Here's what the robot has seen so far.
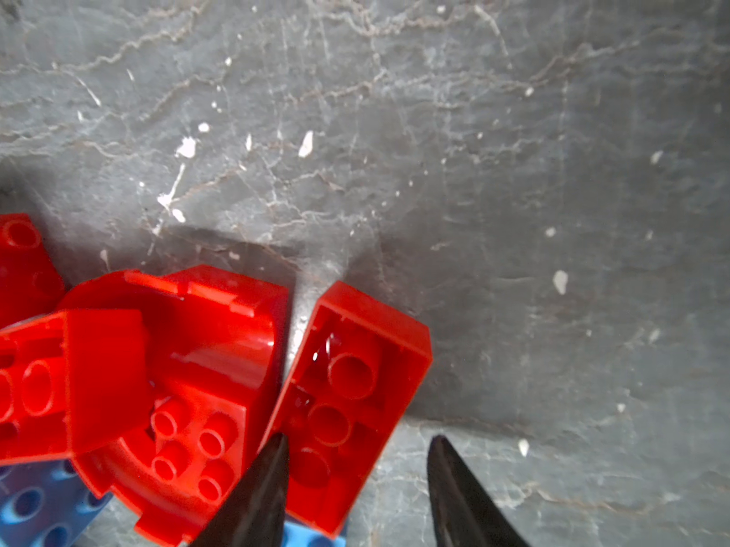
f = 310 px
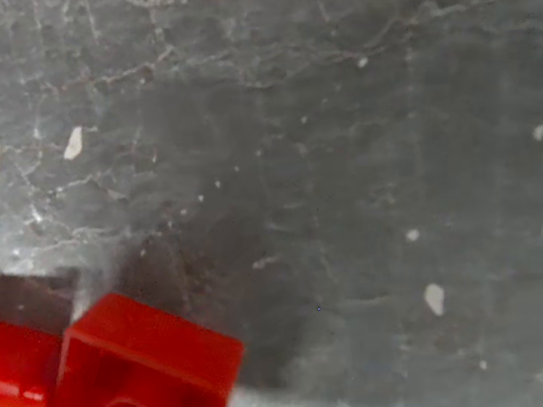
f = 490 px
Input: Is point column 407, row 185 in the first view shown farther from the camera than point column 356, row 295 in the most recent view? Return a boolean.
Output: False
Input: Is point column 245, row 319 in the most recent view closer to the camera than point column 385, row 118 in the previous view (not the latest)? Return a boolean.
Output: False
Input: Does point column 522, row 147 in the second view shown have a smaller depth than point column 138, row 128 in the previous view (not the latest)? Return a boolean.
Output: False
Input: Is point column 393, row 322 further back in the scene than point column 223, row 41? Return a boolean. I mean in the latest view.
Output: True
